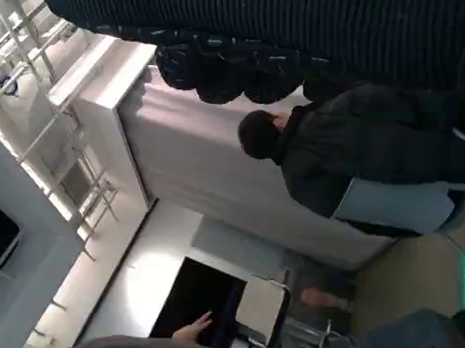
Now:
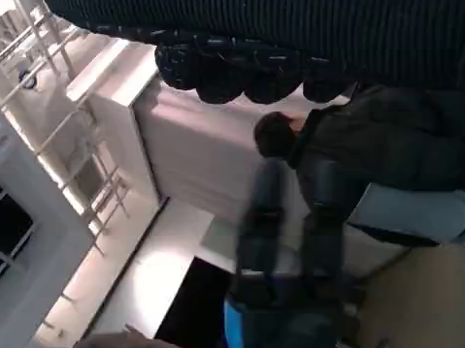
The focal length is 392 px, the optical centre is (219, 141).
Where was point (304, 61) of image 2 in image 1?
on the gripper
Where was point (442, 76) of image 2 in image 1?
on the gripper
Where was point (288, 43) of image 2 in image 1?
on the gripper
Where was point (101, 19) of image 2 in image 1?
on the gripper
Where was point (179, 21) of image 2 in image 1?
on the gripper
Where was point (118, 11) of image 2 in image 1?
on the gripper
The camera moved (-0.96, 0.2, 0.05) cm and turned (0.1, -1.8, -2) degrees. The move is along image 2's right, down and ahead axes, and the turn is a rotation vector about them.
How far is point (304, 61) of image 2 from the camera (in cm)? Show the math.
Same point in image 1: it moves with the camera, so can't triangulate
Depth ≈ 6.3 cm
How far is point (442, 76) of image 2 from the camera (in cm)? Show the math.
Same point in image 1: it moves with the camera, so can't triangulate
Depth ≈ 5.5 cm
